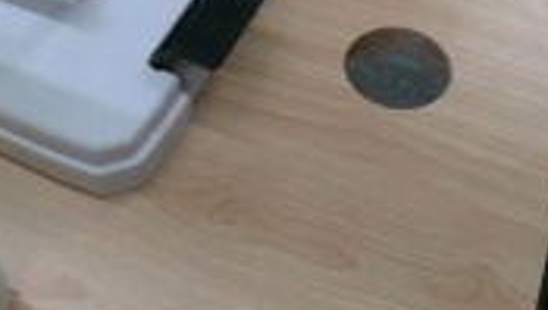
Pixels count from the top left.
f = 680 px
> If I drew a straight line from the surface at <233, 54> to the surface at <258, 151>, how long would it be in centimeters? Roughly is fine. Reply in plain English.
roughly 6 centimetres
> what depth is the surface at <233, 54> at
Use centimeters. Roughly is fine. Reply in plain English.
Around 34 centimetres.
> How far do you reckon the surface at <123, 139> is from the surface at <4, 98> in centimeters? Roughly is fine. Reply in plain English.
I'd say 6 centimetres.
